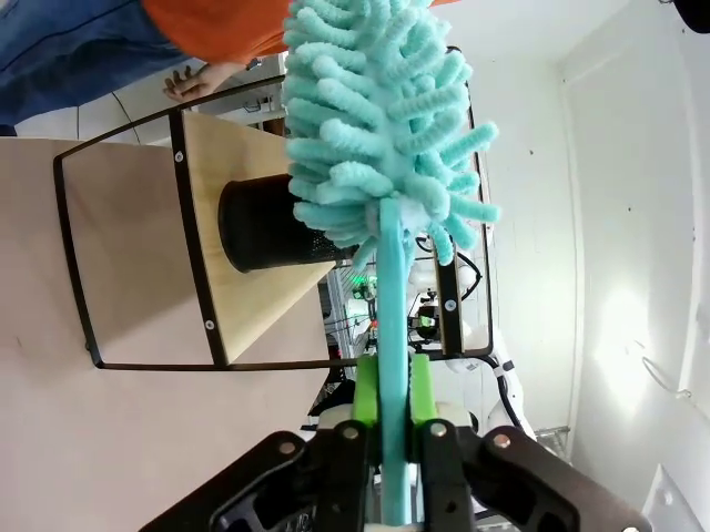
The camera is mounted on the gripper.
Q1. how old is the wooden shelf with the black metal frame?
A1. Can't tell its age from the photo.

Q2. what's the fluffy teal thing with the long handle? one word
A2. Duster

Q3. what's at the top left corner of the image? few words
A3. person in jeans and orange top

Q4. Does the camera see the spot at (143, 360) at a greater distance than the duster at (377, 123)?
A4. Yes.

